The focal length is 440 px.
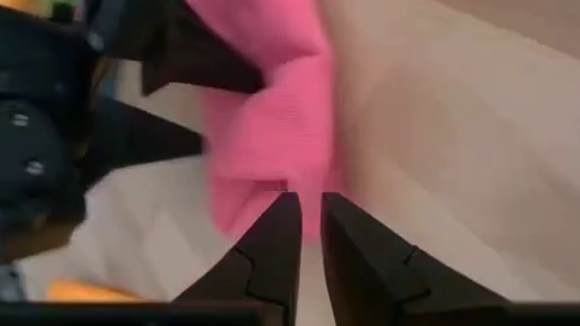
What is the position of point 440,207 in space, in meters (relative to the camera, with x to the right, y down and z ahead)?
(0.063, 0.018, 0.188)

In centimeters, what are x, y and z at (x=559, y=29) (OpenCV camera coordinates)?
(9.9, -4.9, 16.1)

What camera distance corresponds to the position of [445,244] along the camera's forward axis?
0.19 m

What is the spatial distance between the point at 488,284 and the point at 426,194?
0.04 m

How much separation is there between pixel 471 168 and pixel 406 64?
0.179 ft

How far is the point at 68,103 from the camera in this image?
18.6cm

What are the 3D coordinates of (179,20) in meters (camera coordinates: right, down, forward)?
(-0.052, -0.066, 0.199)

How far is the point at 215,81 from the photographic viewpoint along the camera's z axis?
0.688 ft

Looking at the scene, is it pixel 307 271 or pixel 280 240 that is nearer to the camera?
pixel 280 240

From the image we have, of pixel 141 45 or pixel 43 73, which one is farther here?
pixel 43 73

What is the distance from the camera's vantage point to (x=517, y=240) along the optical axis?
0.17 metres

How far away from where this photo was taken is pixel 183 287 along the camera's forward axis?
0.29m

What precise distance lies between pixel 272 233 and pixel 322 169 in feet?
0.37

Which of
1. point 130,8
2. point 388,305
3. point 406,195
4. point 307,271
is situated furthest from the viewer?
point 307,271

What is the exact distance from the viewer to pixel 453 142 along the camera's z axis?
18.5 centimetres

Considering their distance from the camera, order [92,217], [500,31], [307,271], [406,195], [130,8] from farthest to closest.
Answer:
[92,217]
[307,271]
[406,195]
[500,31]
[130,8]

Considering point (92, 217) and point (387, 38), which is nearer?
point (387, 38)

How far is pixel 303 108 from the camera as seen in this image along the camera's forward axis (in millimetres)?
201

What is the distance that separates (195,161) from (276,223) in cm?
21.6

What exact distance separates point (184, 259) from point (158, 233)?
0.112 ft

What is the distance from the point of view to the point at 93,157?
24.4 cm

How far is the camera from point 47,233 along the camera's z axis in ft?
0.54
